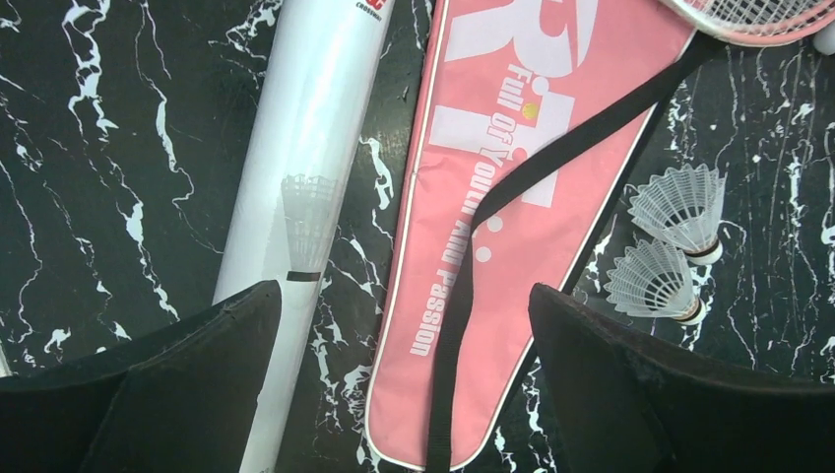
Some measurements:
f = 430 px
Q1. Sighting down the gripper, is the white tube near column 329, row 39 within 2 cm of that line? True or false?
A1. False.

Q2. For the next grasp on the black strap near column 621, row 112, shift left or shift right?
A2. Right.

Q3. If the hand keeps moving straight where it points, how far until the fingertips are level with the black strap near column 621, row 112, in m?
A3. ~0.194 m.

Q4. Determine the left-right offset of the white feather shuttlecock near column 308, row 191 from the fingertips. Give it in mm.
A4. 58 mm to the left.

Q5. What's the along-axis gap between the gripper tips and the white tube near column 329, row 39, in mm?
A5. ~160 mm.

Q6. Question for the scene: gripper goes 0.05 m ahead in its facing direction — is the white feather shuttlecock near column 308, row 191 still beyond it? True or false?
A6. True.

